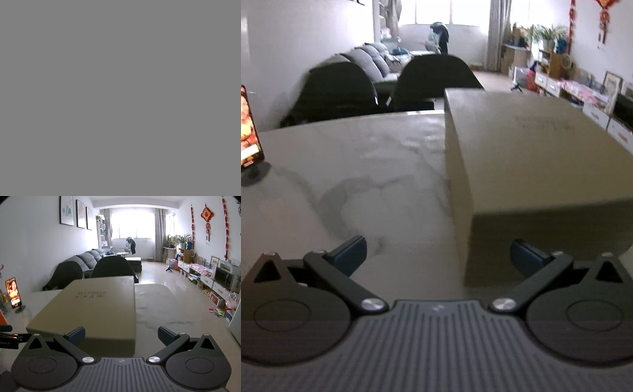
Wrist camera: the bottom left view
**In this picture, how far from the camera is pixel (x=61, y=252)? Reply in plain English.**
Roughly 4.6 ft.

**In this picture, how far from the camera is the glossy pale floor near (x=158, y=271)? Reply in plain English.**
Roughly 10.5 ft.

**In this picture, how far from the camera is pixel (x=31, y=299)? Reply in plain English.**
Roughly 1.7 ft.

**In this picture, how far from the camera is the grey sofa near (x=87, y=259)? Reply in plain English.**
Roughly 6.2 ft.

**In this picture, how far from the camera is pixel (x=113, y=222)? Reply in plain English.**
Roughly 12.8 ft.

